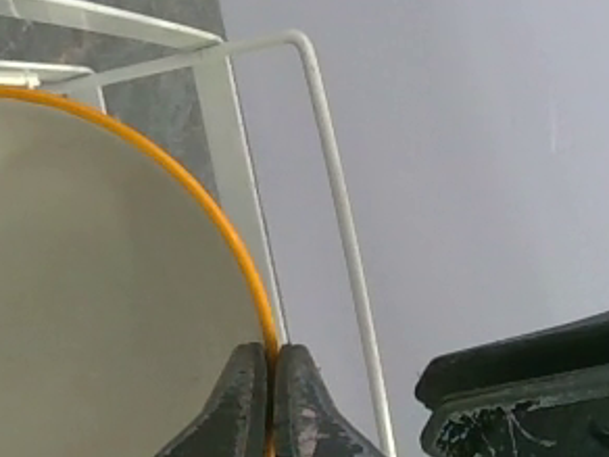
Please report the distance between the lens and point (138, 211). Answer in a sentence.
It's about 15.5 cm away.
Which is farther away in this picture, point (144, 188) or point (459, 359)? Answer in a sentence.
Point (459, 359) is the more distant one.
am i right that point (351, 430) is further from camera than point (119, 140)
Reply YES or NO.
NO
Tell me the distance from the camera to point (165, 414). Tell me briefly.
Somewhere near 16.2 cm.
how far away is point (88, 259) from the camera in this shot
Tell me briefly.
About 16.1 cm.
